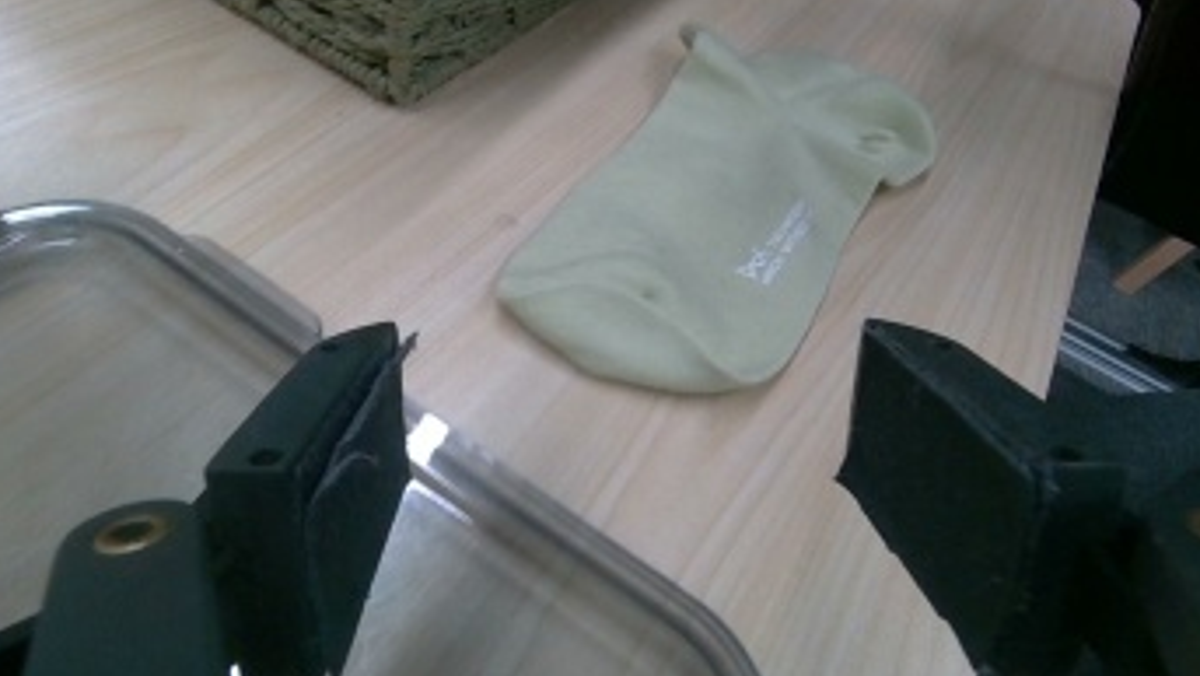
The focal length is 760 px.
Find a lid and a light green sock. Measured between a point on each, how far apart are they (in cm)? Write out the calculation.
Lid: at (47, 362), depth: about 15.9 cm
Light green sock: at (666, 281), depth: about 20.7 cm
Difference across the image: about 13.8 cm
Depth difference = 20.7 - 15.9 = 4.8 cm
Straight-line distance = sqrt(difference across the image^2 + depth difference^2) = sqrt(13.8^2 + 4.8^2) = 14.6 cm
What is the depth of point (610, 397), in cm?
18.4
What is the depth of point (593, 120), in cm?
24.7
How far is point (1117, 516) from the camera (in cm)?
6.7
